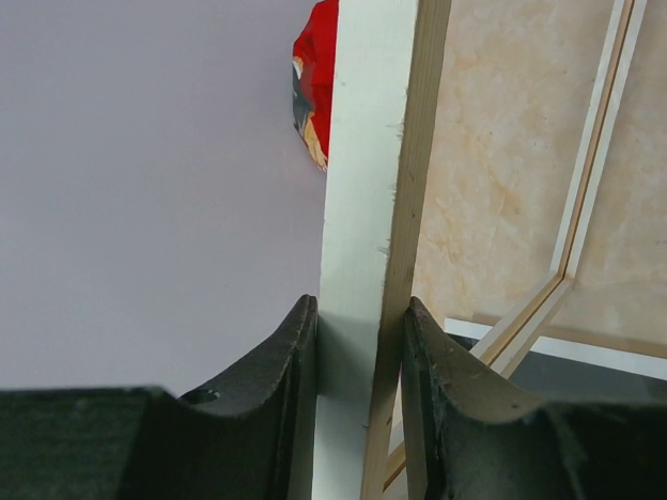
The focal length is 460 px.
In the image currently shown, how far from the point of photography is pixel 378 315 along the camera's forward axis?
0.113 metres

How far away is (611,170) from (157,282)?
19.10 inches

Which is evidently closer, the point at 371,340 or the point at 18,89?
the point at 371,340

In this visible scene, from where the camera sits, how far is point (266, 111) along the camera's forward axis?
648 mm

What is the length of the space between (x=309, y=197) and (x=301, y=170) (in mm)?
40

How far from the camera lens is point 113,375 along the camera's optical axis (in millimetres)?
521

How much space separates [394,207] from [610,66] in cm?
36.0

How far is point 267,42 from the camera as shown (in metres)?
0.659

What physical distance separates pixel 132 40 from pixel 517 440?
2.104 feet

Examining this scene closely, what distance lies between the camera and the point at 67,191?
51.5 cm

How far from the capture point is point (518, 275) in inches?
17.44

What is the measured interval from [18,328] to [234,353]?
227 mm

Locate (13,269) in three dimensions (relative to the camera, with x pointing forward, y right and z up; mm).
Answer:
(484, -323, -20)

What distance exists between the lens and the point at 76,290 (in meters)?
0.511

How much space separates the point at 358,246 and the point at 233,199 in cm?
52.2

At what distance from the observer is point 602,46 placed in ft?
1.205

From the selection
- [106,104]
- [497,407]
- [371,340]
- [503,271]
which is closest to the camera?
[497,407]

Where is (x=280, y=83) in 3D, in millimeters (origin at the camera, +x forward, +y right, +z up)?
(664, -74, 237)

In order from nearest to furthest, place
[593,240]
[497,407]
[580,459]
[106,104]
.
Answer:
1. [580,459]
2. [497,407]
3. [593,240]
4. [106,104]

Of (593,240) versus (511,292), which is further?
(511,292)

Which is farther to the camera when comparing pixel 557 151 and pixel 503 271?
pixel 503 271

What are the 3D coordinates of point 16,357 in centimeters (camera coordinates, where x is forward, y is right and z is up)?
(47.9, -31.6, -10.8)

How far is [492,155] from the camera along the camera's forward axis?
0.465 meters
